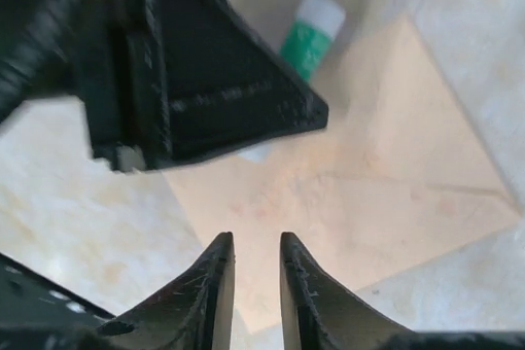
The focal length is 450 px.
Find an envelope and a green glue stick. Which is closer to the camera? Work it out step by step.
Envelope: at (385, 187), depth: about 22.5 cm
Green glue stick: at (318, 23), depth: about 18.6 cm
Compare the depths: 18.6 < 22.5
Closer: green glue stick
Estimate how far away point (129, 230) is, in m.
0.288
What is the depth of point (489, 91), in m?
0.203
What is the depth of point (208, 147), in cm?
17.4
